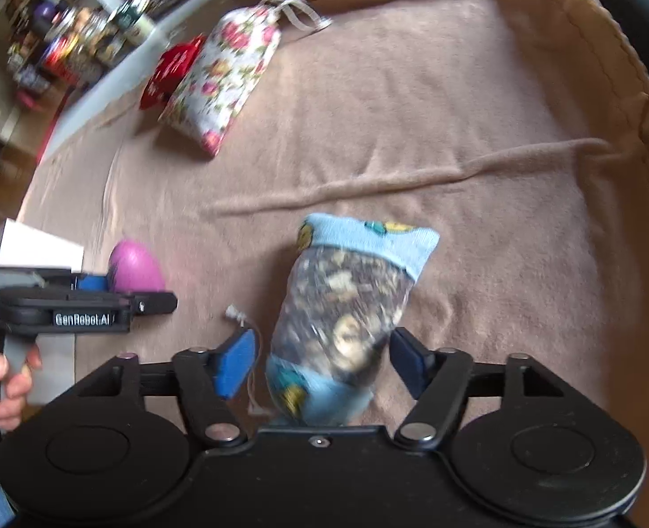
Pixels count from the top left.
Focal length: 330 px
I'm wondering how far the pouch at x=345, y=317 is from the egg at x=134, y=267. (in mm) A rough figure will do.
roughly 178 mm
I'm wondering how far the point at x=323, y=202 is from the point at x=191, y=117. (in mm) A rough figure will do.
roughly 151 mm
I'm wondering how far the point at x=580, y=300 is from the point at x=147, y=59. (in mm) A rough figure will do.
roughly 646 mm
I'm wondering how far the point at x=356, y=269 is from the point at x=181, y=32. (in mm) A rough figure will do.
roughly 531 mm
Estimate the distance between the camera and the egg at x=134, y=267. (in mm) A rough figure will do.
roughly 221 mm
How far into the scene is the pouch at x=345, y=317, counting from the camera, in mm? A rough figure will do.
roughly 129 mm
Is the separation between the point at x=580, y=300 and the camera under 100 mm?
no
